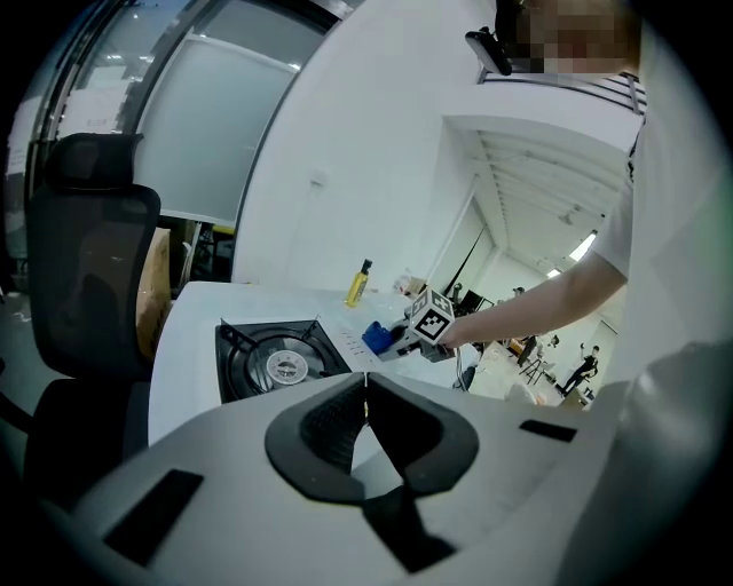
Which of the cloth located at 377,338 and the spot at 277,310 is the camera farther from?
spot at 277,310
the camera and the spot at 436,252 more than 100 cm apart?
Yes
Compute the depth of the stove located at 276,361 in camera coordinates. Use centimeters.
25.4
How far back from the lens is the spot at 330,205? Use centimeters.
109.9
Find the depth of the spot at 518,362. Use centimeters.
347.1
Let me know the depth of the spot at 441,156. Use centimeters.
137.6
